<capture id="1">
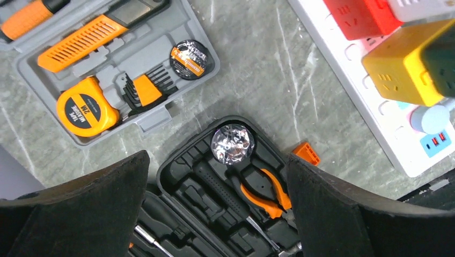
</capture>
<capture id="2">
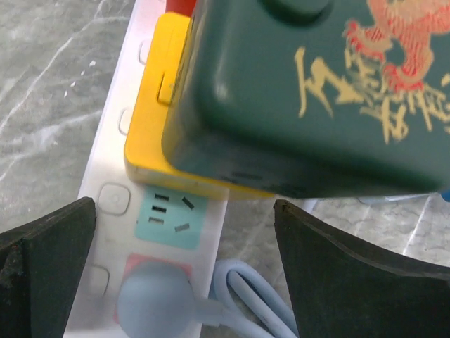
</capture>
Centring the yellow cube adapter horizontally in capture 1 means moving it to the left.
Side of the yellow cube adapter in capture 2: left.
